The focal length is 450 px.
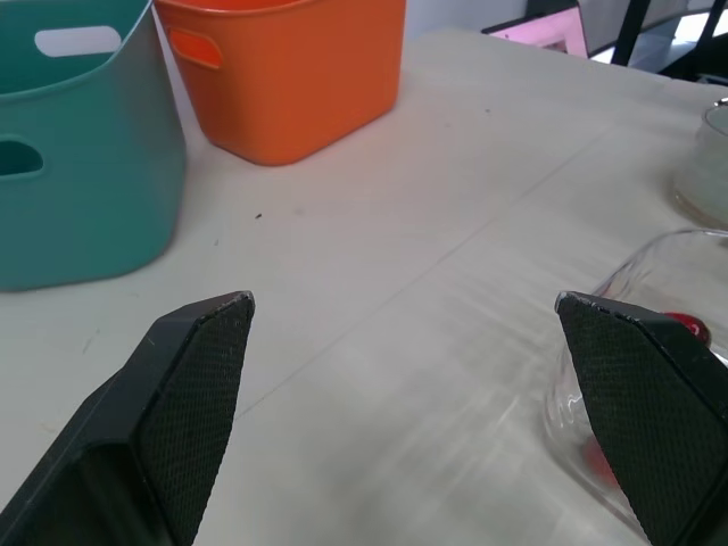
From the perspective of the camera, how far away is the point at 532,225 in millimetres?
378

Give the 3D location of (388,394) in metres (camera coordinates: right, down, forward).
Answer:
(0.014, 0.073, 0.262)

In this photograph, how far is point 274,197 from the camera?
418 mm

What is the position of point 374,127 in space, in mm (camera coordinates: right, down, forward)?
(11, -164, 517)

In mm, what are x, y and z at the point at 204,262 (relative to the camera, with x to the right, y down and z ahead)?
(-127, -6, 354)

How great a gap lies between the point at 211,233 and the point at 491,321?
0.240m

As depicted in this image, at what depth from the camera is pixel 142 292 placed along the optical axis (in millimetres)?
330

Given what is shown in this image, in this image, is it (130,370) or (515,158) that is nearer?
(130,370)

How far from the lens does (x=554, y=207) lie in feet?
1.299

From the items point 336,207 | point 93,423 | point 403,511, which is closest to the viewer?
point 93,423

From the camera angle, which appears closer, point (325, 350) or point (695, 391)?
point (695, 391)

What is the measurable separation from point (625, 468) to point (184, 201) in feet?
1.353

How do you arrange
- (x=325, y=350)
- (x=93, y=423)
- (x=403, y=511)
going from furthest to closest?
(x=325, y=350) > (x=403, y=511) > (x=93, y=423)

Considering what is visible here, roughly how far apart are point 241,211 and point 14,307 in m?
0.184

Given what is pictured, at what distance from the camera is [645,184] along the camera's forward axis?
0.416m

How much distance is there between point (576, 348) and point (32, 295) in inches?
14.83

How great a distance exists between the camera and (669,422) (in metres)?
0.066

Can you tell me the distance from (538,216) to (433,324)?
159 mm

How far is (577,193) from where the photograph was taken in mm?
409

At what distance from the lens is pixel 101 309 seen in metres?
0.318

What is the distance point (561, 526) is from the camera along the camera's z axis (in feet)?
0.681

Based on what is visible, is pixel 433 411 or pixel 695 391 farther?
pixel 433 411

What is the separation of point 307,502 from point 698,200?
0.380 m
